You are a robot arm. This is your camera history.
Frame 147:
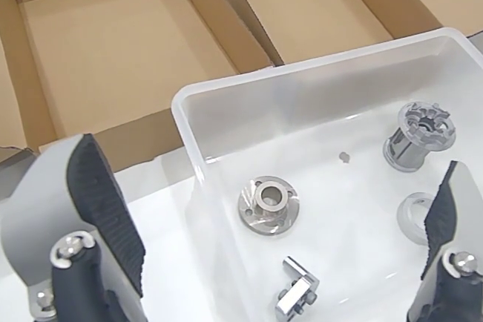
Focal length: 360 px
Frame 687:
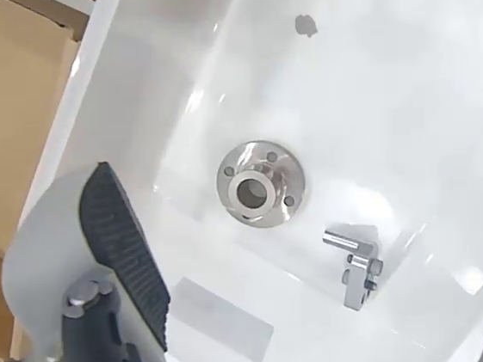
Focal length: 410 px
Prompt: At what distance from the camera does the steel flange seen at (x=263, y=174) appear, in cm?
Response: 25.1 cm

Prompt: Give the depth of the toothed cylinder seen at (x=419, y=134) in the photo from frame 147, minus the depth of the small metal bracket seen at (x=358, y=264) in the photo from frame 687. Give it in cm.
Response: 8.4 cm

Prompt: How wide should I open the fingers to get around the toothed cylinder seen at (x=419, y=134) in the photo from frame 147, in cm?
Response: 4.9 cm

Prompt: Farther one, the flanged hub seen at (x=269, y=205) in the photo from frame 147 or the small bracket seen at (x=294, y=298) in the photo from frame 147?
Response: the flanged hub

